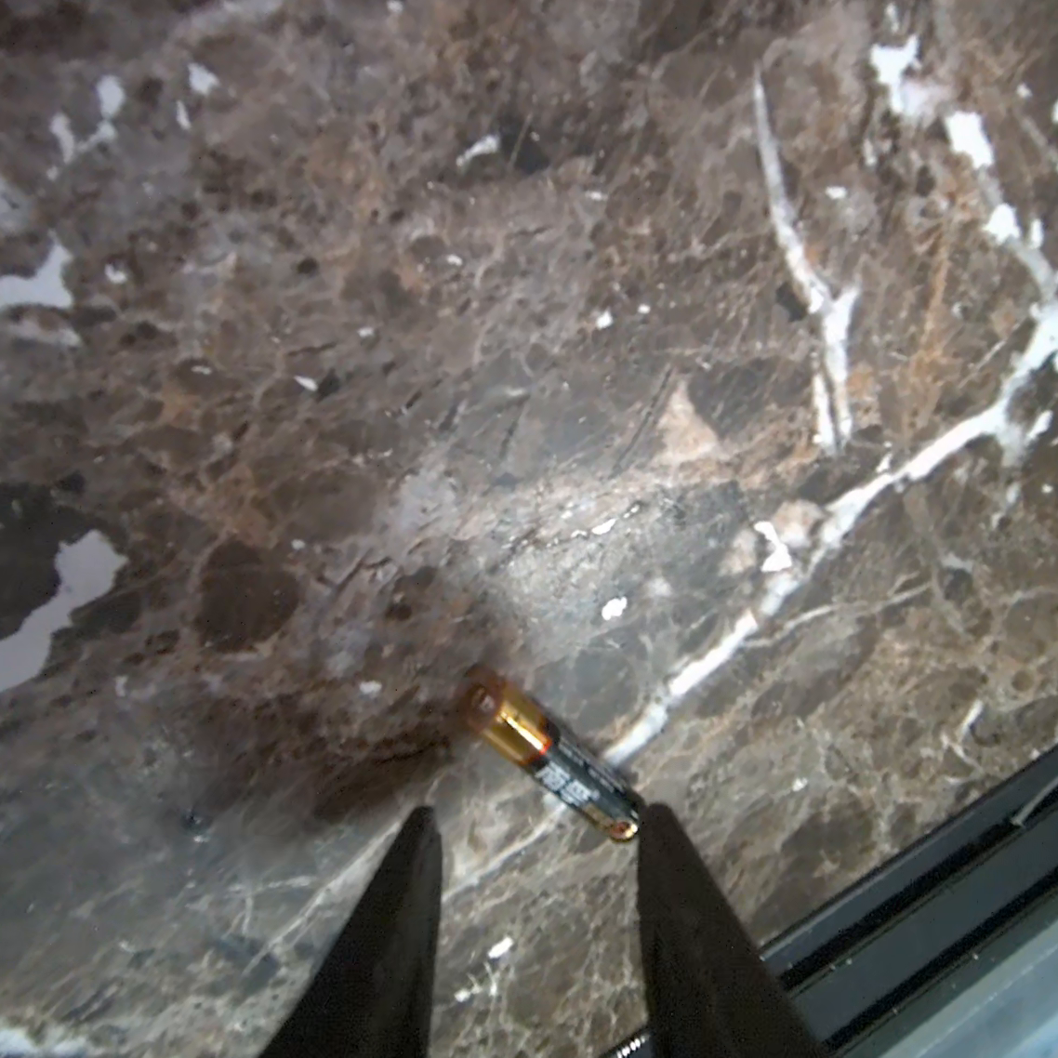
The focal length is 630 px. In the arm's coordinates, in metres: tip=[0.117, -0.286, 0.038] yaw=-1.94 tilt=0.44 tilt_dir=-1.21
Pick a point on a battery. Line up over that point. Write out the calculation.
Battery: at (548, 759)
Where the gripper would land: (487, 755)
Error right in the image ≈ 0.011 m
Error up in the image ≈ -0.001 m
Image right, in the arm's axes = (cos(yaw), sin(yaw)) = (cos(-1.94), sin(-1.94)) = (-0.361, -0.933)
Image up, in the arm's axes = (-sin(yaw), cos(yaw)) = (0.933, -0.361)
Move = error right × image right + error up × image up = 0.011 × (-0.361, -0.933) + (-0.001) × (0.933, -0.361) = (-0.005, -0.010) m
Target = tip + move = (0.117, -0.286) + (-0.005, -0.010) = (0.112, -0.296) m
Distance to move = √((-0.005)² + (-0.010)²) = 0.011 m
Already lined up (within 0.02 m)? 0.011 < 0.02, so yes
